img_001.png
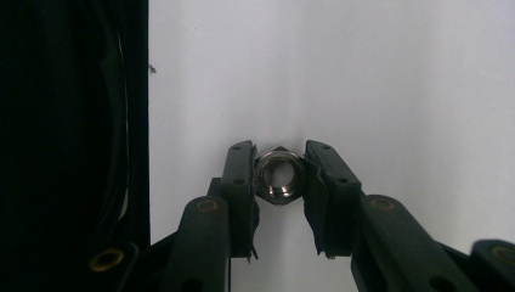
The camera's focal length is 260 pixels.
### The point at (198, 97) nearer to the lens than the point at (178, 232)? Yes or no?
no

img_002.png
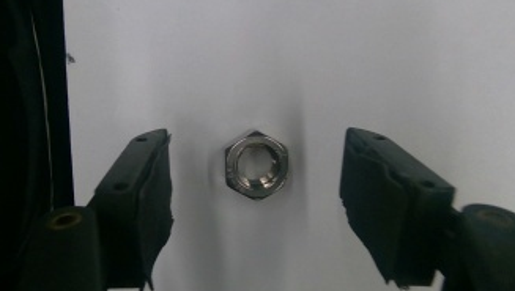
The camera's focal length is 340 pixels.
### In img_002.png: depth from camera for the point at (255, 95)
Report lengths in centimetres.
12.3 cm

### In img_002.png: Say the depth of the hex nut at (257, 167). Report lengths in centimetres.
12.5 cm

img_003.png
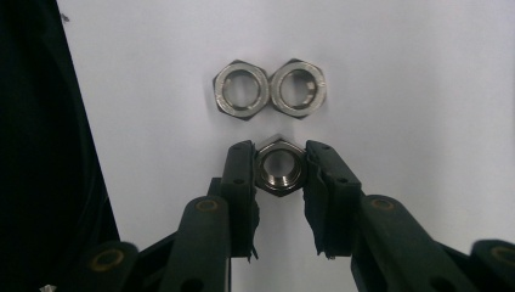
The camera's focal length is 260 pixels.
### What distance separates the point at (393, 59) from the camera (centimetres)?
11.1 cm

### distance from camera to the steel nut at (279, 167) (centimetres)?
9.9 cm

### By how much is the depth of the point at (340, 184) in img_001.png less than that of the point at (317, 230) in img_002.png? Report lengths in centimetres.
6.2 cm

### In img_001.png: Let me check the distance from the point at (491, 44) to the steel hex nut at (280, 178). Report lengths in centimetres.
10.4 cm

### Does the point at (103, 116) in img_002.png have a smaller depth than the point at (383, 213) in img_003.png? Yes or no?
no

